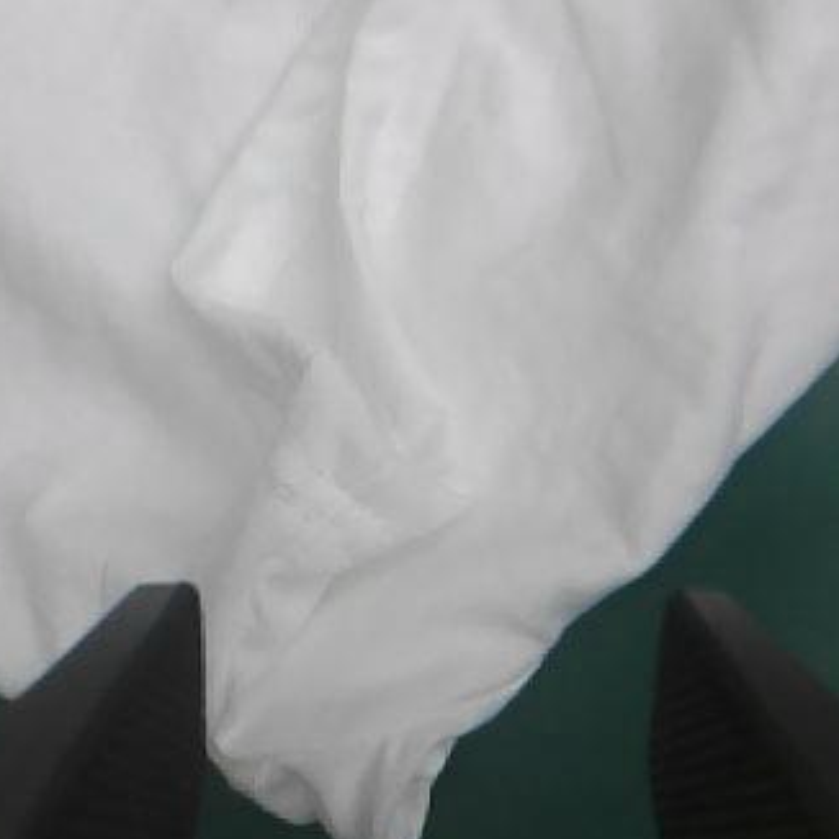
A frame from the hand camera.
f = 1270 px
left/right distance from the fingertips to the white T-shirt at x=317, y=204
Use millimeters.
left 19 millimeters
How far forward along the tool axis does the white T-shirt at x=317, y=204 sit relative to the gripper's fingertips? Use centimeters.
around 12.5 centimeters
